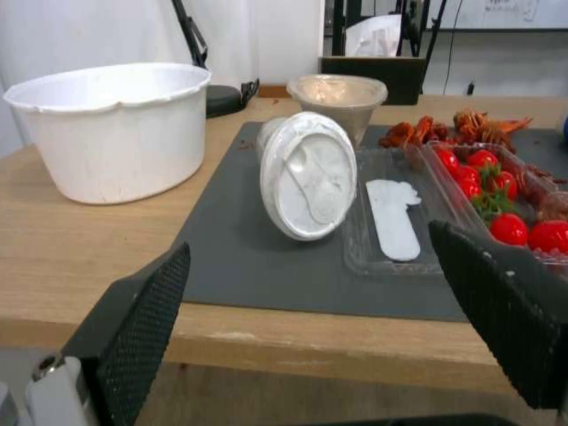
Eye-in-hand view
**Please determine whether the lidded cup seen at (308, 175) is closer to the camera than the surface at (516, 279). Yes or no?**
no

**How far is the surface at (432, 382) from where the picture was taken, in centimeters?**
Approximately 18.4 cm.

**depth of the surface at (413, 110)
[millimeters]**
I'd estimate 637 mm.

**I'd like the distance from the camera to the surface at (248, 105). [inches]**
It's roughly 26.5 in from the lens.

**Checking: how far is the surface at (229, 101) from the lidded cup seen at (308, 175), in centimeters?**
Around 42.9 cm, point to point.

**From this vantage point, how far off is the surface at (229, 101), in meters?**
I'd estimate 0.619 m.

